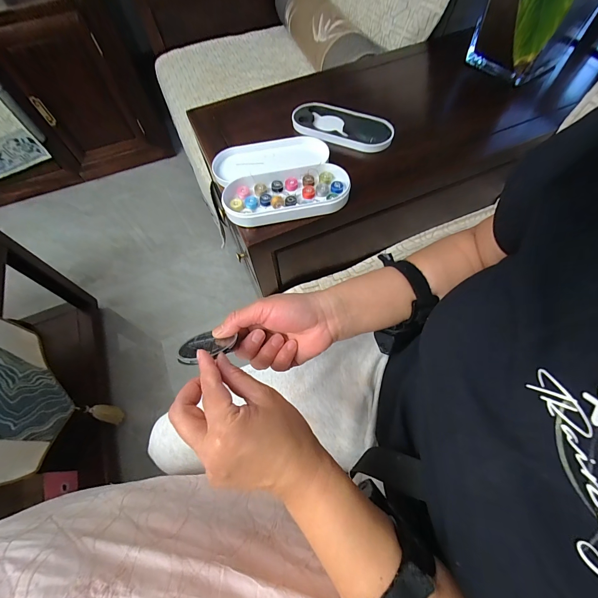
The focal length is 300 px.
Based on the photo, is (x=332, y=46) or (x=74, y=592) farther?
(x=332, y=46)

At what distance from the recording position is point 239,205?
1.485 feet

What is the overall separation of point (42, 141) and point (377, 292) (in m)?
1.46

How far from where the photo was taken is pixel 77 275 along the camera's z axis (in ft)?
3.57

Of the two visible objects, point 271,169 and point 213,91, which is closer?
point 271,169

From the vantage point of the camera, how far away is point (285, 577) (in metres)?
0.23

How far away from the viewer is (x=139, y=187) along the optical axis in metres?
1.36

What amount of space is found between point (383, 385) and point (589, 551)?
229 millimetres

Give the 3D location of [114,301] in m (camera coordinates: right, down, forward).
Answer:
(-0.664, 0.010, 1.067)

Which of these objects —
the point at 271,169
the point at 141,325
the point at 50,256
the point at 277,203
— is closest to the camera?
the point at 277,203

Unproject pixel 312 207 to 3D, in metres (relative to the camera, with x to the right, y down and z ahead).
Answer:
(0.020, -0.133, 0.433)

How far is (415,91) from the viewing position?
0.61m

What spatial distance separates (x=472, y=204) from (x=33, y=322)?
1.26 meters

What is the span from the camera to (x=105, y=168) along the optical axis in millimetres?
1300

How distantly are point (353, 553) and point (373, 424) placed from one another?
0.17 m

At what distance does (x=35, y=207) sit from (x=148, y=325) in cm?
75.6

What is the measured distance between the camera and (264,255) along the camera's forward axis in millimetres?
467

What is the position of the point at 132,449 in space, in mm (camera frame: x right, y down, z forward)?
(-461, 418, 824)

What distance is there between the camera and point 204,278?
1.07 meters

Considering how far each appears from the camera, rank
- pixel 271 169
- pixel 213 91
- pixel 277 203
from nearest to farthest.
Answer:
pixel 277 203
pixel 271 169
pixel 213 91

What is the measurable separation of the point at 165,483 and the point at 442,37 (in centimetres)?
98.8

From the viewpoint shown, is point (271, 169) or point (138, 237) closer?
point (271, 169)

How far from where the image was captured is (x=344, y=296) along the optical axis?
0.31 m
